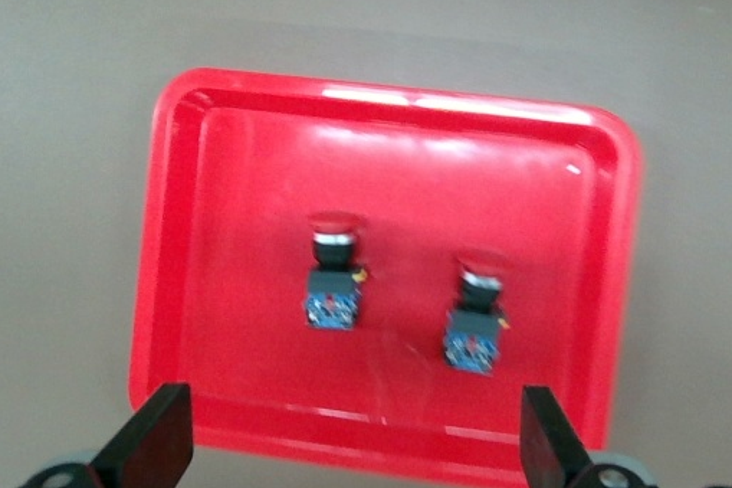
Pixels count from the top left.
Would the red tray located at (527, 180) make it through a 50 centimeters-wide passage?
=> Yes
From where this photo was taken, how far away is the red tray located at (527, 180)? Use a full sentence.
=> From where the picture was taken, the red tray located at (527, 180) is about 39.2 centimeters away.
